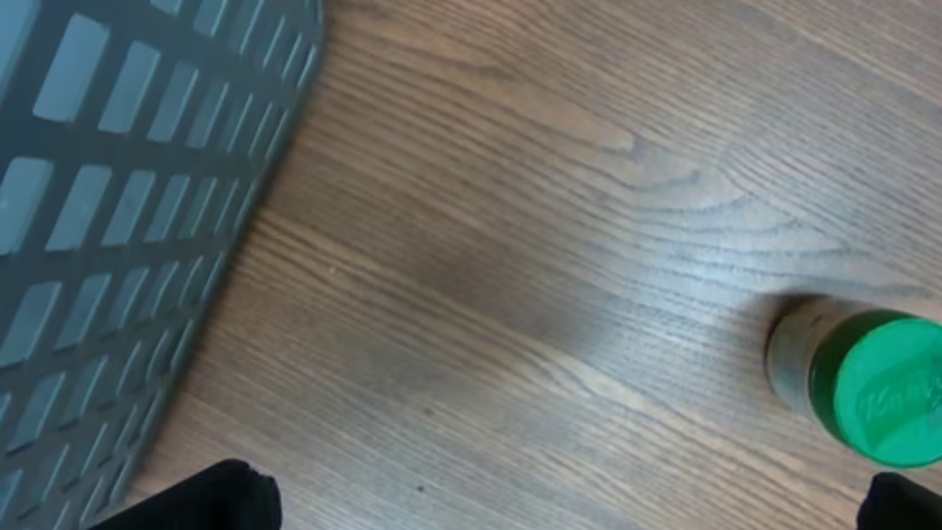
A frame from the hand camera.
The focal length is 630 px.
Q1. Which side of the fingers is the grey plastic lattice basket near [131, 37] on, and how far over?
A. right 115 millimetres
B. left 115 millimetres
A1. B

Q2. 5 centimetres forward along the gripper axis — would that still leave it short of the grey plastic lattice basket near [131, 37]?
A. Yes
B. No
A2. A

